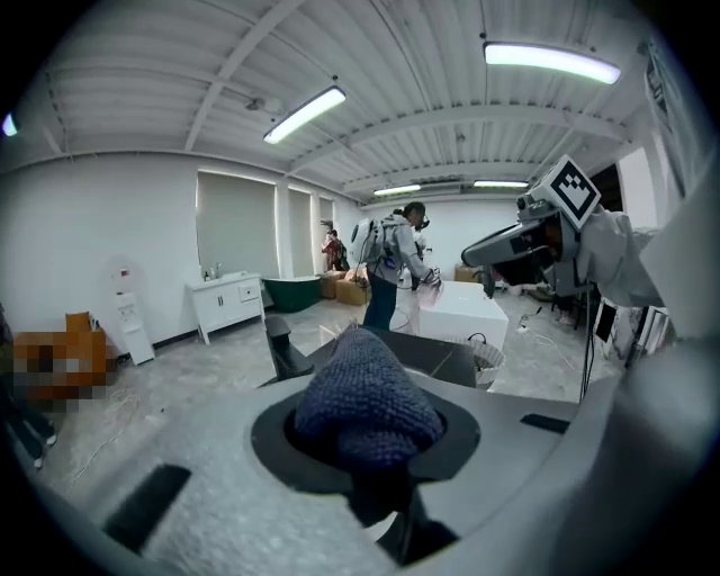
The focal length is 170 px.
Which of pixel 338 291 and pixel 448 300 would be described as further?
pixel 338 291

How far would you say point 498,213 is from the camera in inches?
130.67

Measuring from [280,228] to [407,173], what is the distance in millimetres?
2895

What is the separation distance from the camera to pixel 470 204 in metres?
3.609

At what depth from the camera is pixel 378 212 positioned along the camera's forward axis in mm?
4518

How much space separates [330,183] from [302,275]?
2268 millimetres

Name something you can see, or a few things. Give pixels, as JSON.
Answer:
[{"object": "scrubber", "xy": [365, 395]}]

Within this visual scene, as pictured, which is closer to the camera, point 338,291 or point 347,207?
point 338,291

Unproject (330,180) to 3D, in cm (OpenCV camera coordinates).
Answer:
(-67.7, -253.1, 362.4)

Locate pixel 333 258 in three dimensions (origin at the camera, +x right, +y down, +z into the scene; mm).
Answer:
(-648, -742, 4305)

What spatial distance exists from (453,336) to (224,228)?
3.377m

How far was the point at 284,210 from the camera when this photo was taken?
3.085 m

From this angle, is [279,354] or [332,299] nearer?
[279,354]

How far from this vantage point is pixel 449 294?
5.938ft

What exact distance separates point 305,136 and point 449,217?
12.254ft

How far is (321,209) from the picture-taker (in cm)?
401.1

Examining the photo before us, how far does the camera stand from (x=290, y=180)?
3.057 m

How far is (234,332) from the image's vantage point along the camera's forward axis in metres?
2.086
